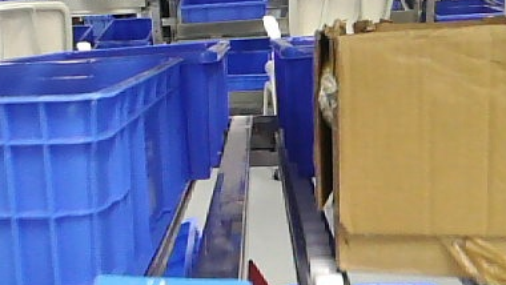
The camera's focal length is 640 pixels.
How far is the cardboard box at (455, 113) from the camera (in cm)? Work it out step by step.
Real span ≈ 19.9 cm
Opposite edges: (455, 23), (455, 276)
Span in the image = 276 - 23 = 253 px
Distance from the camera = focal length × real span / span in the image = 640 × 19.9 / 253 = 50.3 cm
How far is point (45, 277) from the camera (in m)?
0.453
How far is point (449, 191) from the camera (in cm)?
50.2
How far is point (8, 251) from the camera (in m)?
0.455
